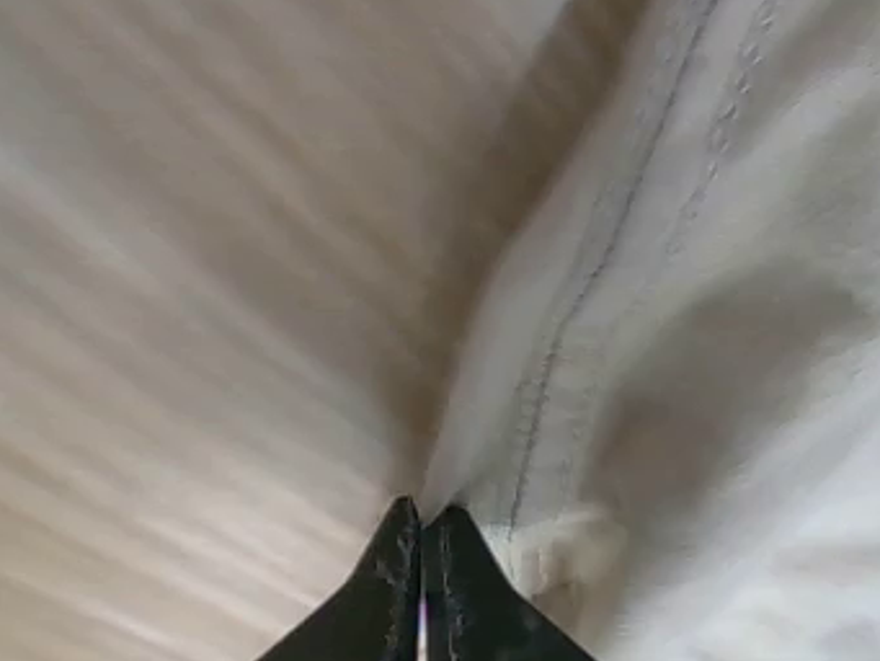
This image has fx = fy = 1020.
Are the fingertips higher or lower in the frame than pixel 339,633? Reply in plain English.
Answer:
The fingertips are higher in the frame.
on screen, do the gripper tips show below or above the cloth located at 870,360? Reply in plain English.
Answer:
The gripper tips appear below the cloth located at 870,360 in the photo.
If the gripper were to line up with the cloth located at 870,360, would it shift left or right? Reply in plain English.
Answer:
To line up with the cloth located at 870,360, the gripper must shift right.
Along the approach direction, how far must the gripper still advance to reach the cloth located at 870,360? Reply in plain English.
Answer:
For the fingertips to be even with the cloth located at 870,360, the arm must advance 19 millimeters.
